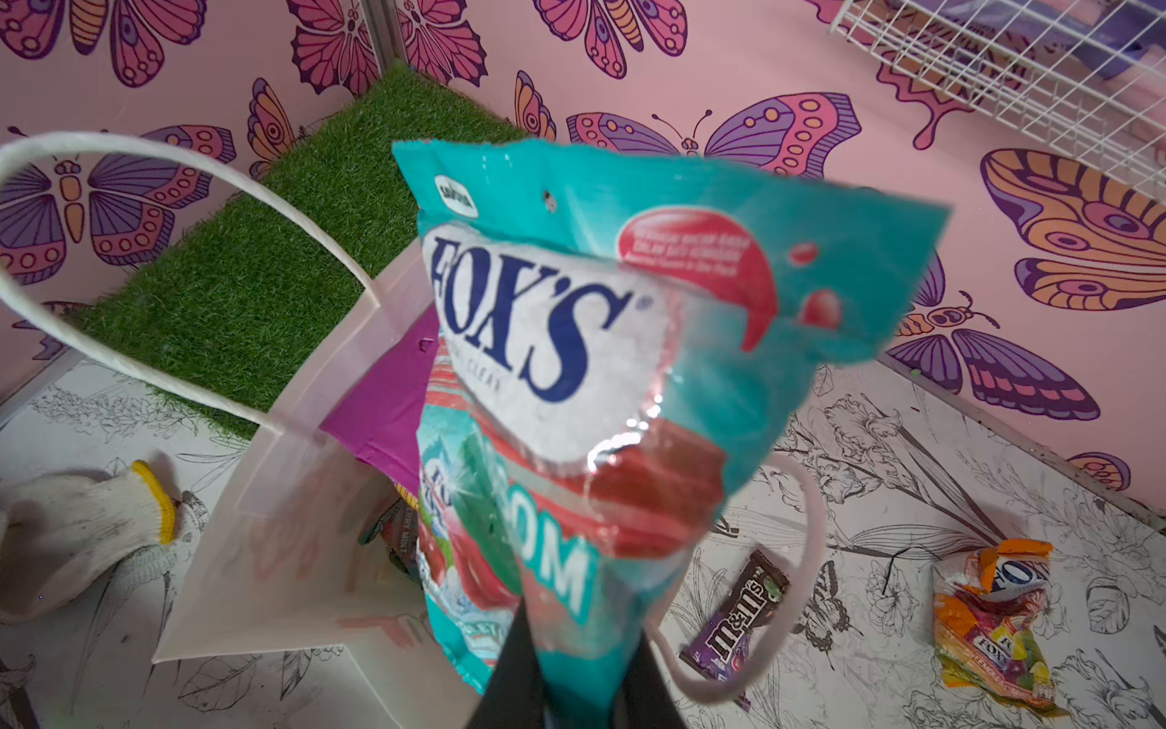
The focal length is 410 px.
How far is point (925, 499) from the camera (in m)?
0.463
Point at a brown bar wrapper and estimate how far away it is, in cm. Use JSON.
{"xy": [739, 624], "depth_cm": 37.6}
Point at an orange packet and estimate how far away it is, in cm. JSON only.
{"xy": [990, 618], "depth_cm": 37.6}
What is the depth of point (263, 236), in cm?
47.3
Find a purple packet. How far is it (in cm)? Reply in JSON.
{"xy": [385, 403], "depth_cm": 20.5}
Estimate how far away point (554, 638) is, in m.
0.064
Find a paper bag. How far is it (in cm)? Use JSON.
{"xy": [285, 535], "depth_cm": 19.4}
